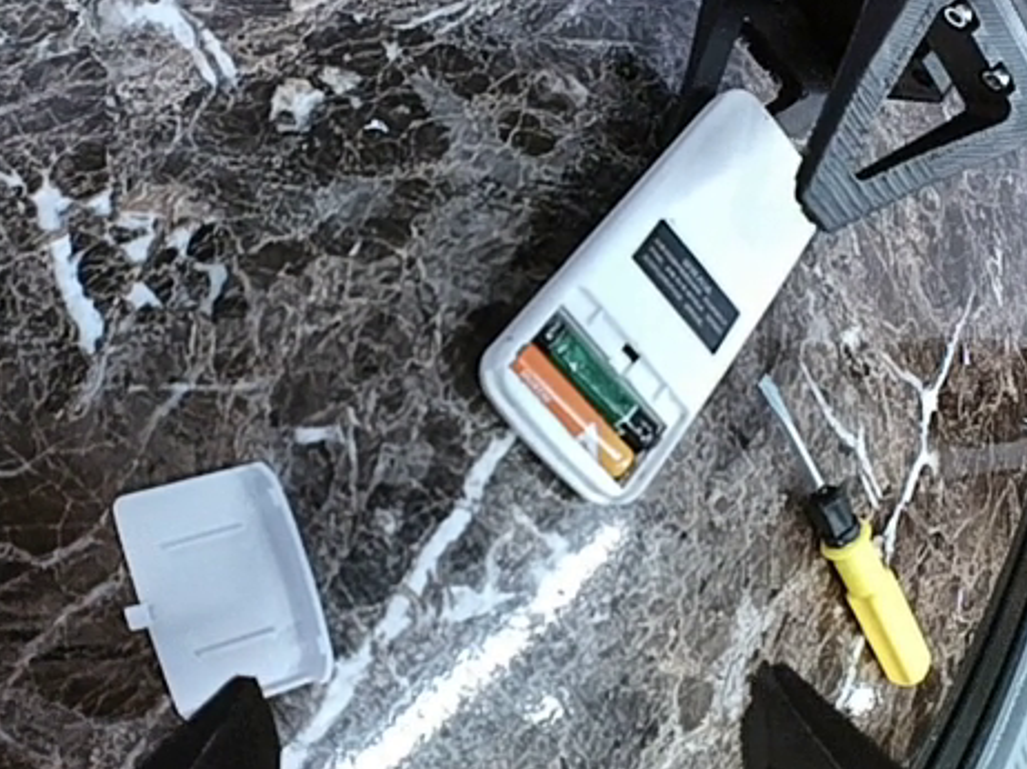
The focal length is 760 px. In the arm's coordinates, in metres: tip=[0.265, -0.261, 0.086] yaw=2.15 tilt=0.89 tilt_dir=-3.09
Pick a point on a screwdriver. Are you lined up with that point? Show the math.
Screwdriver: at (848, 538)
Where the gripper would land, going straight down: (342, 654)
Gap right in the picture ~ 0.171 m
Gap up in the picture ~ 0.020 m
Picture right, in the arm's axes = (cos(yaw), sin(yaw)) = (cos(2.15), sin(2.15)) = (-0.547, 0.837)
Picture up, in the arm's axes = (-sin(yaw), cos(yaw)) = (-0.837, -0.547)
Move = gap right * picture right + gap up * picture up = 0.171 * (-0.547, 0.837) + 0.020 * (-0.837, -0.547) = (-0.110, 0.132) m
Target = tip + move = (0.265, -0.261) + (-0.110, 0.132) = (0.155, -0.129) m
Distance to move = sqrt((-0.110)**2 + 0.132**2) = 0.172 m
Lined up (within 0.02 m)? 0.172 >= 0.02, so no
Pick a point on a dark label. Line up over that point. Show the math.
Dark label: at (663, 256)
Where the gripper would land, going straight down: (342, 654)
Gap right in the picture ~ 0.080 m
Gap up in the picture ~ 0.098 m
Picture right, in the arm's axes = (cos(yaw), sin(yaw)) = (cos(2.15), sin(2.15)) = (-0.547, 0.837)
Picture up, in the arm's axes = (-sin(yaw), cos(yaw)) = (-0.837, -0.547)
Move = gap right * picture right + gap up * picture up = 0.080 * (-0.547, 0.837) + 0.098 * (-0.837, -0.547) = (-0.126, 0.013) m
Target = tip + move = (0.265, -0.261) + (-0.126, 0.013) = (0.139, -0.248) m
Distance to move = sqrt((-0.126)**2 + 0.013**2) = 0.127 m
Already lined up (within 0.02 m)? 0.127 >= 0.02, so no
